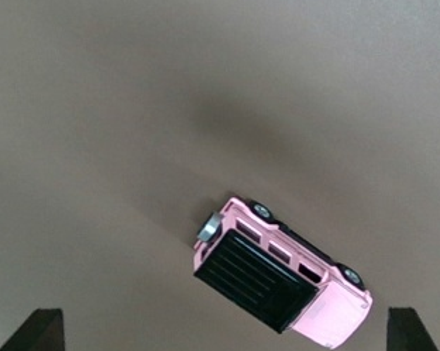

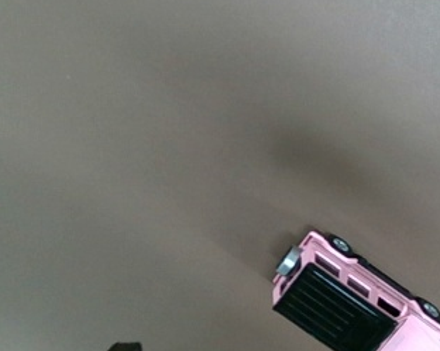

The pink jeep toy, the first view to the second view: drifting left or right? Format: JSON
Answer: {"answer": "right"}
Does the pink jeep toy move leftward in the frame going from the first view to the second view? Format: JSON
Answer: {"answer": "no"}
